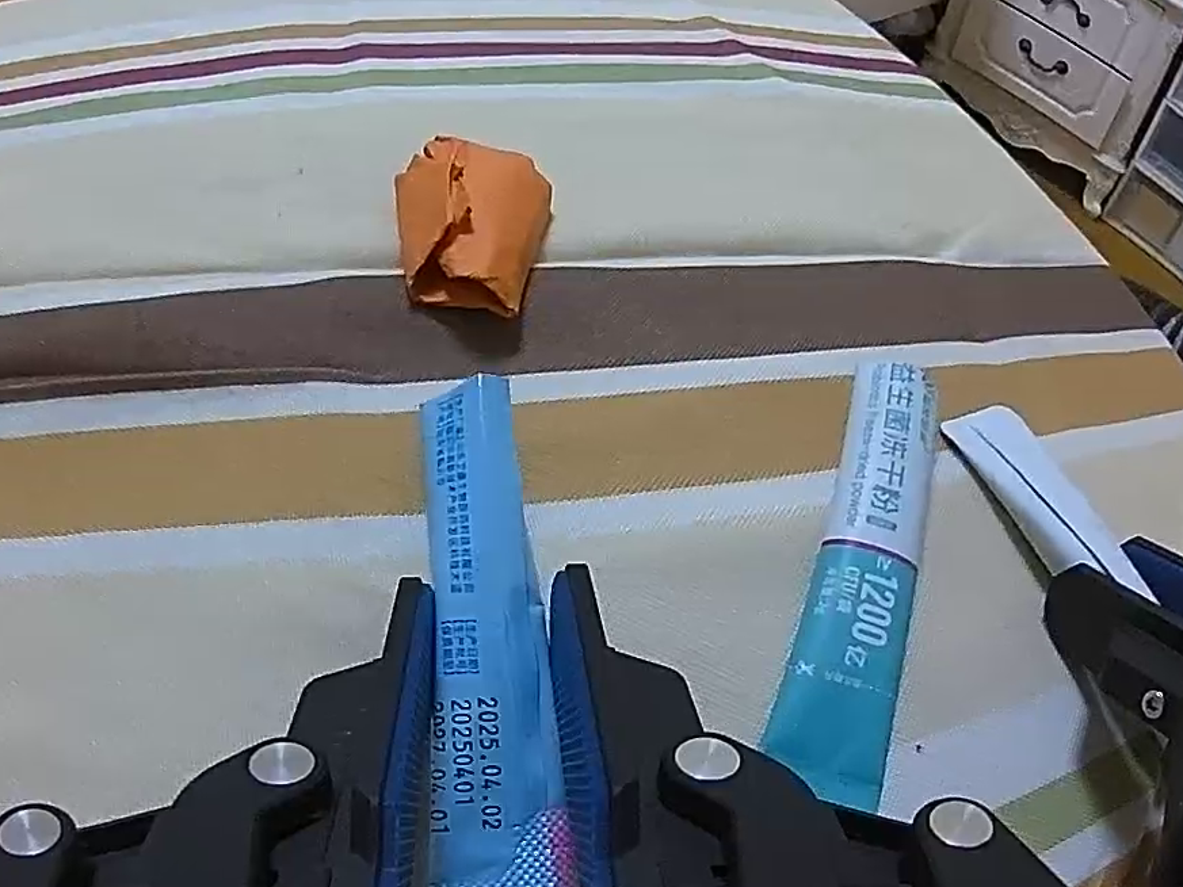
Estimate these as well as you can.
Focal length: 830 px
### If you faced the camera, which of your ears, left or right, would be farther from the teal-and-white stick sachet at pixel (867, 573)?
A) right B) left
A

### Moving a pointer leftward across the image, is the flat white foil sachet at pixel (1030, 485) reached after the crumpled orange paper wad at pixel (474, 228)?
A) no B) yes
A

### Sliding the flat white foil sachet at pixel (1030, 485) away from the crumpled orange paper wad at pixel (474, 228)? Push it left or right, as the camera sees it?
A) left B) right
B

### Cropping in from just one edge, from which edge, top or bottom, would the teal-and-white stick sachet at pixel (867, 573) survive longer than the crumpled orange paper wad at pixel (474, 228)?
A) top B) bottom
A

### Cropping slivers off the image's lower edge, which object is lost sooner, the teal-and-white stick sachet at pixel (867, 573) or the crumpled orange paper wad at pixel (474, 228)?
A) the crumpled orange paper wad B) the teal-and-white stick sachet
B

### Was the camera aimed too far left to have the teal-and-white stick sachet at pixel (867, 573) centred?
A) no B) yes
B

